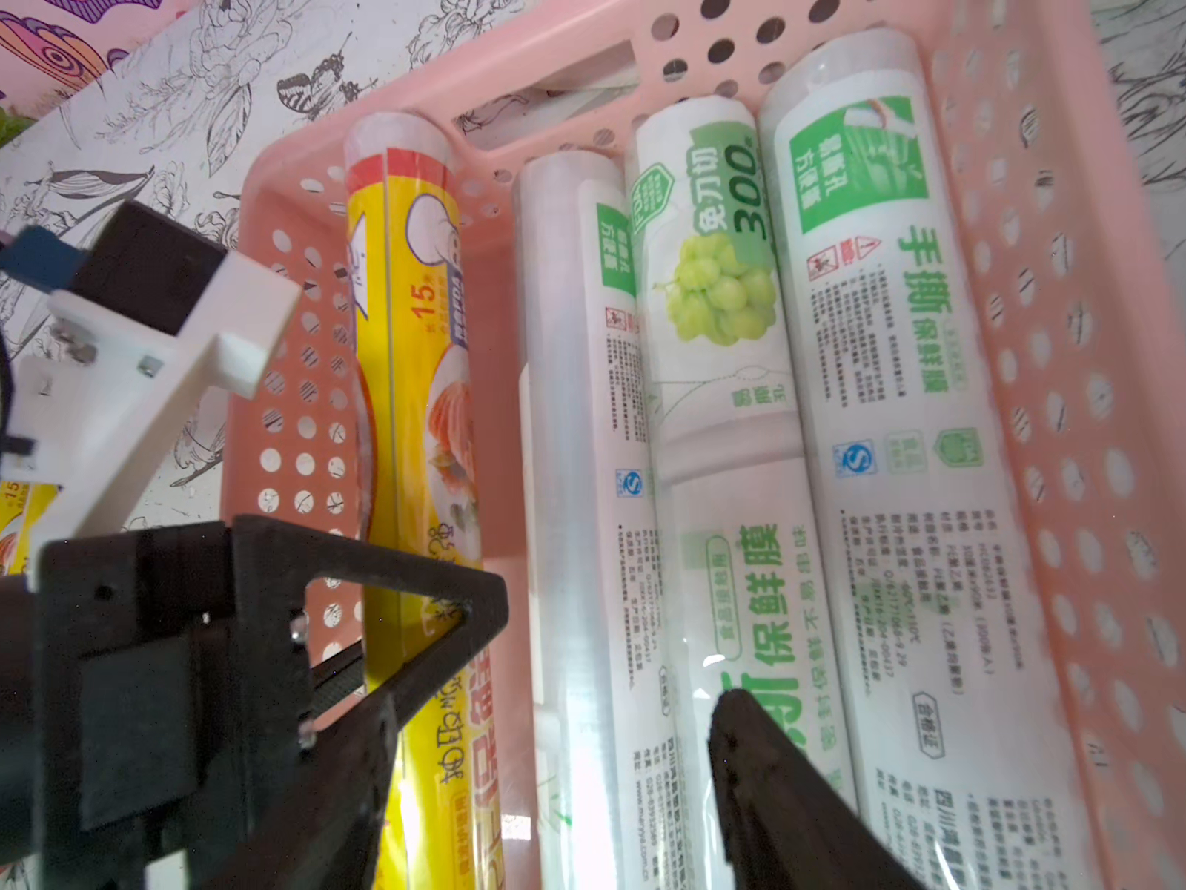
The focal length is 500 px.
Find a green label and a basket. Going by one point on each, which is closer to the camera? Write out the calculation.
Green label: pixel (857, 165), depth ≈ 14.2 cm
Basket: pixel (1149, 588), depth ≈ 9.5 cm
Compare the depths: 9.5 < 14.2
Closer to the camera: basket
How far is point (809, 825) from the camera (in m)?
0.067
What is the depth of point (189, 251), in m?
0.122
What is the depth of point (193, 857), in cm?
8.5
